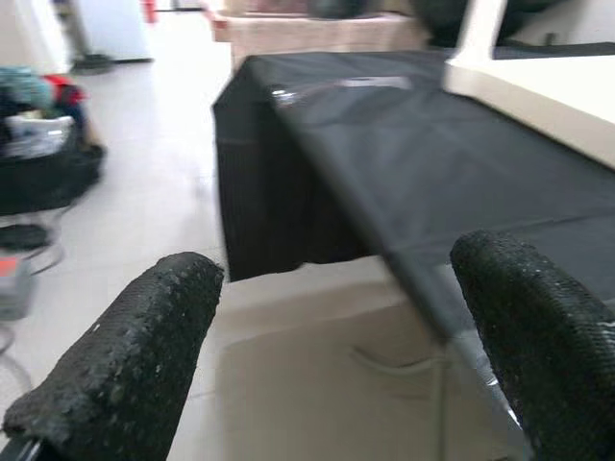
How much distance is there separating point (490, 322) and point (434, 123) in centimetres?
36.5

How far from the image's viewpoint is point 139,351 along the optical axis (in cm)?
6.3

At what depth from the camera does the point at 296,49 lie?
116.5 centimetres

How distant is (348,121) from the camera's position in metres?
0.413

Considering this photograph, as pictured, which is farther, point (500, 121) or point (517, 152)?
point (500, 121)

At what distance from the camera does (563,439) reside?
6.5cm

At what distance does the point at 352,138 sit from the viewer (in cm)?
37.6

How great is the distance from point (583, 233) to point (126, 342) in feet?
0.931

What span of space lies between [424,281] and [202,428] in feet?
2.703

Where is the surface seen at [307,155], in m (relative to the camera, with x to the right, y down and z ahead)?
(-0.007, -0.075, 0.384)

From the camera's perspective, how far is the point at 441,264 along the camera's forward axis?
0.230 metres

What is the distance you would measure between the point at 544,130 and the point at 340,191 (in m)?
0.242

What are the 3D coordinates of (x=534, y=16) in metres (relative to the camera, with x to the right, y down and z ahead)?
(0.507, -0.502, 0.927)

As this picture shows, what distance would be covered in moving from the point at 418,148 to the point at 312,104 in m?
0.153

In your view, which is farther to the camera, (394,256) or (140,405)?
(394,256)

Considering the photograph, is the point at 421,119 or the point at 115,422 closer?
the point at 115,422

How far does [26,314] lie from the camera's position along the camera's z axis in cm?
114.8

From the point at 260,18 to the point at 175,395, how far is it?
1.211 metres

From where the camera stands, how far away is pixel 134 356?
62 millimetres

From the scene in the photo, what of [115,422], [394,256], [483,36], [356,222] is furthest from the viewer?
[483,36]

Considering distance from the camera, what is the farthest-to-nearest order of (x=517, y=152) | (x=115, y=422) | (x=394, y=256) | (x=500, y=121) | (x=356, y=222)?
(x=500, y=121)
(x=517, y=152)
(x=356, y=222)
(x=394, y=256)
(x=115, y=422)

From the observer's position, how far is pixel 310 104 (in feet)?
1.500

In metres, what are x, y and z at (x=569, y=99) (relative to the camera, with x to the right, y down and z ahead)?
(0.247, -0.130, 0.389)
